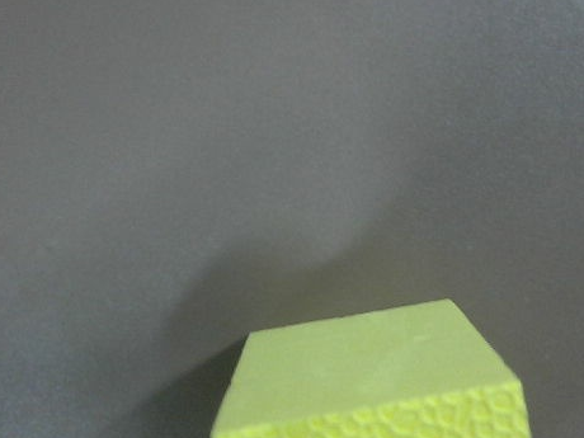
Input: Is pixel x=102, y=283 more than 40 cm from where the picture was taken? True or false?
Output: False.
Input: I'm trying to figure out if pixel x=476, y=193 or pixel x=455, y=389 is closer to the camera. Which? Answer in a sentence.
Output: Between pixel x=476, y=193 and pixel x=455, y=389, the one that comes first in depth is pixel x=455, y=389.
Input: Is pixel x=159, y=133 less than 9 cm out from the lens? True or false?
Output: False.
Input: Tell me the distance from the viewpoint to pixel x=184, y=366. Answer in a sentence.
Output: The photo places pixel x=184, y=366 at a depth of 17.8 cm.
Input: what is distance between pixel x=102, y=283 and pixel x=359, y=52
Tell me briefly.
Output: Straight-line distance, pixel x=102, y=283 to pixel x=359, y=52: 10.0 cm.
